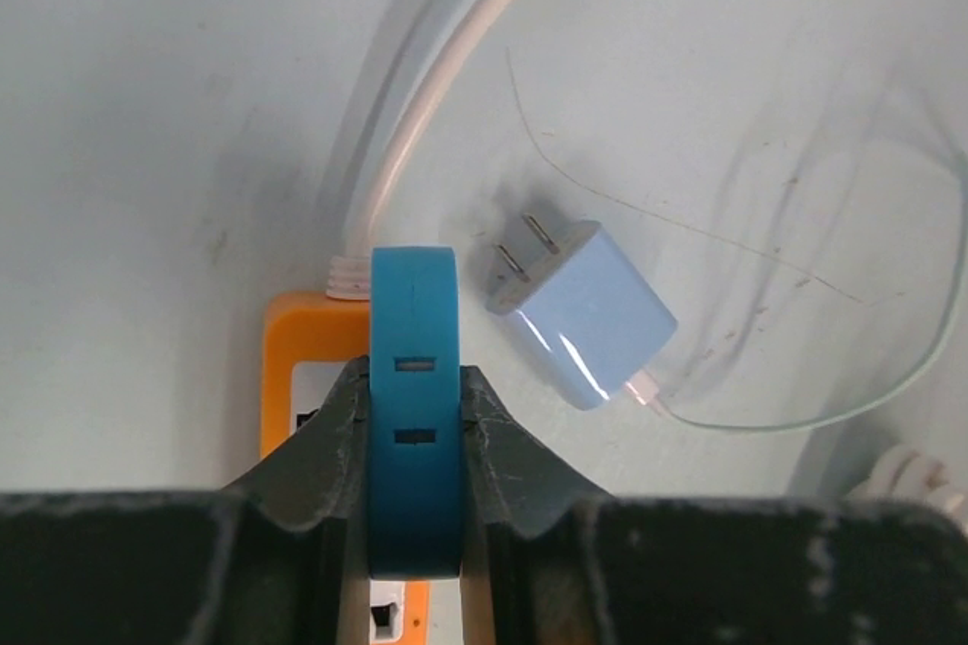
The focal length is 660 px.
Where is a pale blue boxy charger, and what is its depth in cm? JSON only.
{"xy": [580, 306], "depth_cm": 19.2}
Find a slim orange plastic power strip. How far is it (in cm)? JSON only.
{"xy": [315, 326], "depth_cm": 16.2}
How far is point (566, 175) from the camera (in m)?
0.21
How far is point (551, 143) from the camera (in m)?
0.21
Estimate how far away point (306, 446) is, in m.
0.10
